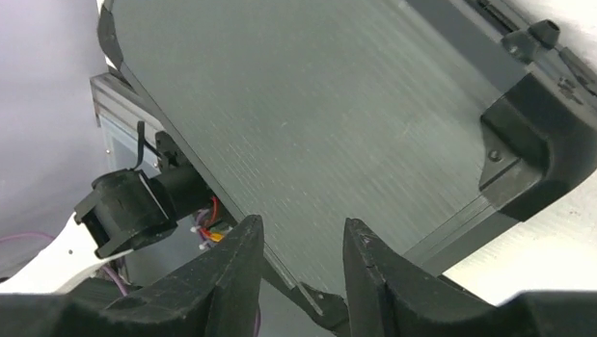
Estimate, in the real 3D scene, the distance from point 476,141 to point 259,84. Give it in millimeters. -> 133
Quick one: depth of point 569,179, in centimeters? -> 16.3
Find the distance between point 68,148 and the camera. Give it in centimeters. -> 70.7
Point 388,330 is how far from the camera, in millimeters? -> 69
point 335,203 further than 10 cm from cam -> yes
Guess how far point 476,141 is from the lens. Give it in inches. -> 7.2
